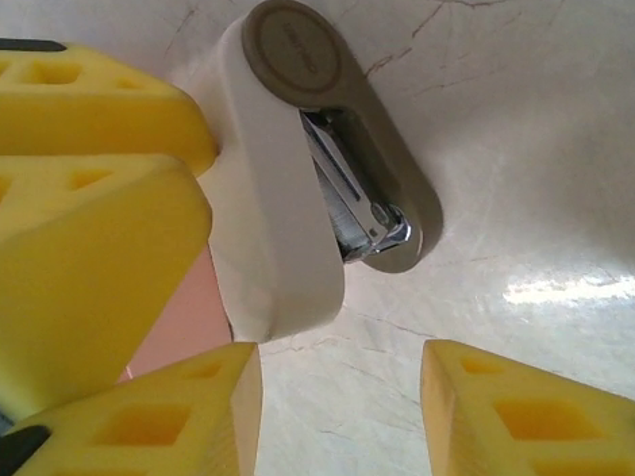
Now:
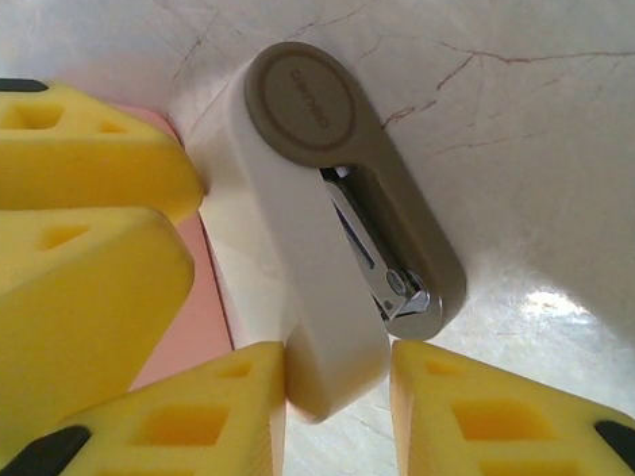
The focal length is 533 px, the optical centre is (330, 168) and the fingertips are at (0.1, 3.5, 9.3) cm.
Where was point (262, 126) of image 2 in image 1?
[259, 70]
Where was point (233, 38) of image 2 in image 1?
[224, 6]
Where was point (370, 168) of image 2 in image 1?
[355, 111]
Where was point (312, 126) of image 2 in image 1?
[304, 72]
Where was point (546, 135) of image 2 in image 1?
[507, 70]
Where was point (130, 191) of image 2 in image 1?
[146, 141]
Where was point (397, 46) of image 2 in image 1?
[376, 0]
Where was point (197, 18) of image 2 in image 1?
out of view
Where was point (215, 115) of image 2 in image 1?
[210, 69]
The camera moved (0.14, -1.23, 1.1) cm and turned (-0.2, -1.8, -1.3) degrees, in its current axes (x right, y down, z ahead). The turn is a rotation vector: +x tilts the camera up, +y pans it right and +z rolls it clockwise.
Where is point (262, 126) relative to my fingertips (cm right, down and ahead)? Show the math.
Same point in image 1: (259, 70)
Lens distortion: small
Corrected for the turn = (259, 70) rotated by (0.2, 1.8, 1.3) degrees = (278, 67)
Parallax in y = 67 − 126 = -59 px
Pixels from centre = 67 − 168 = -101 px
Depth = (focal length × move down − pixels from centre × move ahead) / parallax = (533 × (-1.23) − (-101) × 1.1) / (-59) = (-655.59 − (-111.1)) / (-59) = -544.49 / (-59) = 9.2 cm
Right of the camera = (x − centre x) × depth / focal length = (262 − 330) × 9.2 / 533 = -1.2 cm
Down from the camera = (y − centre y) × depth / focal length = (126 − 168) × 9.2 / 533 = -0.7 cm
Offset = (right, down, depth) − fingertips = (-1.2, -0.7, 9.2) − (0.1, 3.5, 9.3) = (-1.3, -4.2, -0.1) cm
Between the fingers? no
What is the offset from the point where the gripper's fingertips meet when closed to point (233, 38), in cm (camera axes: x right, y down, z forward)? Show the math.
Same point in image 1: (224, 6)
Lens distortion: small
Corrected for the turn = (224, 6) rotated by (0.2, 1.8, 1.3) degrees = (245, 3)
Parallax in y = 3 − 38 = -35 px
Pixels from centre = 3 − 168 = -165 px
Depth = (focal length × move down − pixels from centre × move ahead) / parallax = (533 × (-1.23) − (-165) × 1.1) / (-35) = (-655.59 − (-181.5)) / (-35) = -474.09 / (-35) = 13.5 cm
Right of the camera = (x − centre x) × depth / focal length = (233 − 330) × 13.5 / 533 = -2.5 cm
Down from the camera = (y − centre y) × depth / focal length = (38 − 168) × 13.5 / 533 = -3.3 cm
Offset = (right, down, depth) − fingertips = (-2.5, -3.3, 13.5) − (0.1, 3.5, 9.3) = (-2.6, -6.8, 4.2) cm
Between the fingers? no
